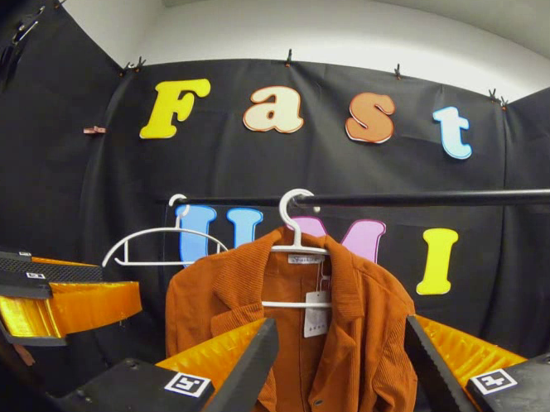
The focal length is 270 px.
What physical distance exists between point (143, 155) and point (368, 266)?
954mm

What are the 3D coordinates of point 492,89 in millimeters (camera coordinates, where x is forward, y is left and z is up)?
(1096, -1317, 863)

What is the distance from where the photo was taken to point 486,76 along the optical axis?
130.8 centimetres

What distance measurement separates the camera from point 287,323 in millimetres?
387

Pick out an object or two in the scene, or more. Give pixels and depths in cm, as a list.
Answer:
- rust jacket (296,351): 38.2 cm

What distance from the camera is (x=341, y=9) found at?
1449 mm

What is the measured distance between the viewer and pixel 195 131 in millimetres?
972

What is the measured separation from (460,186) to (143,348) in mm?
1565

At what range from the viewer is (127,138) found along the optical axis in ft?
3.200

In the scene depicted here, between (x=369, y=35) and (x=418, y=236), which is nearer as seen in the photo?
(x=418, y=236)

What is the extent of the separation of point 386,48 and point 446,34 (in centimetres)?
73.7

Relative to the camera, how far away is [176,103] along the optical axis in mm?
993

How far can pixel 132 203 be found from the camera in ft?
3.064

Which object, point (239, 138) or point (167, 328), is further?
point (239, 138)

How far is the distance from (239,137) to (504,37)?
114.38 inches

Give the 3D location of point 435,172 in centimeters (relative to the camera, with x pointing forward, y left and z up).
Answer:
(91.9, -63.8, 15.5)

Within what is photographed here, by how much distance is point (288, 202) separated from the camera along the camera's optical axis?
0.394m

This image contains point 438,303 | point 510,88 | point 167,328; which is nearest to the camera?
point 167,328
